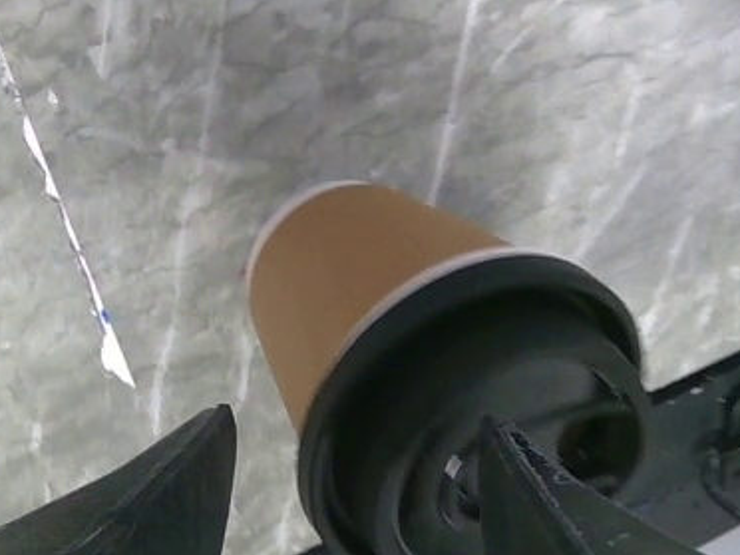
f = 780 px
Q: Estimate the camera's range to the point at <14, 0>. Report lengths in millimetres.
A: About 192 mm from the camera.
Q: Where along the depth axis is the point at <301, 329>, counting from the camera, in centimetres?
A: Estimated at 18.7 cm.
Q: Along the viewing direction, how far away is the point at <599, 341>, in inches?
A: 6.6 in from the camera.
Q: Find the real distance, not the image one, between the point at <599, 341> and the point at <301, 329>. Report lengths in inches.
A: Around 2.7 in.
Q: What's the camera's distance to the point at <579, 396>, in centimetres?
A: Somewhere near 16.8 cm.
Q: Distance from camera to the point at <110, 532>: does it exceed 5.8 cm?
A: Yes
